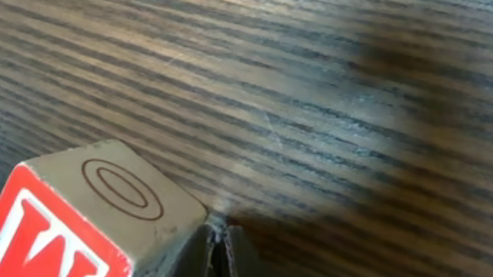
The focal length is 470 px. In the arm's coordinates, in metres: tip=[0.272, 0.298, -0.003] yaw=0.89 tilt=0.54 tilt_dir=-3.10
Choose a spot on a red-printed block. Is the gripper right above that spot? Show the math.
Red-printed block: pixel (92, 214)
Spot straight below the gripper: (226, 240)
Offset right in the picture: about -0.016 m
Offset up in the picture: about 0.012 m
Picture right, in the arm's axes = (cos(yaw), sin(yaw)) = (cos(0.89), sin(0.89)) = (0.629, 0.777)
Picture up, in the arm's axes = (-sin(yaw), cos(yaw)) = (-0.777, 0.629)
Move = offset right * picture right + offset up * picture up = -0.016 * (0.629, 0.777) + 0.012 * (-0.777, 0.629) = (-0.019, -0.005) m
New position = tip + move = (0.272, 0.298) + (-0.019, -0.005) = (0.253, 0.293) m
Distance to move = sqrt((-0.019)^2 + (-0.005)^2) = 0.01965 m
Lined up (within 0.02 m)? 0.01965 < 0.02, so yes
